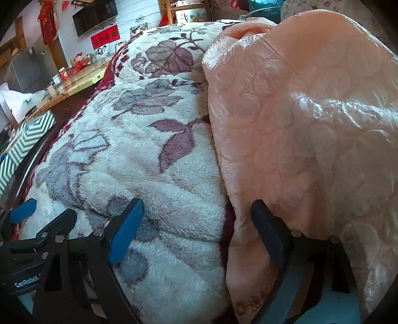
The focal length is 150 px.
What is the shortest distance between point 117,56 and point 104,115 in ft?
1.025

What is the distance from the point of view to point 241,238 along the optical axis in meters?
0.091

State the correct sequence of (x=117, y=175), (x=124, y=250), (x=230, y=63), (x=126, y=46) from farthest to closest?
(x=126, y=46), (x=230, y=63), (x=117, y=175), (x=124, y=250)

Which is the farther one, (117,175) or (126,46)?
(126,46)

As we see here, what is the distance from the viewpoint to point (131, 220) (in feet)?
0.281

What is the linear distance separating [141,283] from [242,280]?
6.7cm

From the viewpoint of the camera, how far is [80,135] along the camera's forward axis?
180 mm

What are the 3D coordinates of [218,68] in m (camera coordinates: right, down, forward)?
(0.030, -0.134, 0.185)

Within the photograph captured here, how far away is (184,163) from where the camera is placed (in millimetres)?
141

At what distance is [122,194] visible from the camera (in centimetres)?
10.8

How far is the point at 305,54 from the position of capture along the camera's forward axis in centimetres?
8.0

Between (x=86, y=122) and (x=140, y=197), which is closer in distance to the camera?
(x=140, y=197)

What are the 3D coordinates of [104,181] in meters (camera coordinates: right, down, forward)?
(-0.083, 0.016, 0.120)

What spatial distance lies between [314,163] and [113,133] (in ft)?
0.683

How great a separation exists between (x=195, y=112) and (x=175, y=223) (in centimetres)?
14.2

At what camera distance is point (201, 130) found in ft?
0.559

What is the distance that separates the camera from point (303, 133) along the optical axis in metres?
0.081
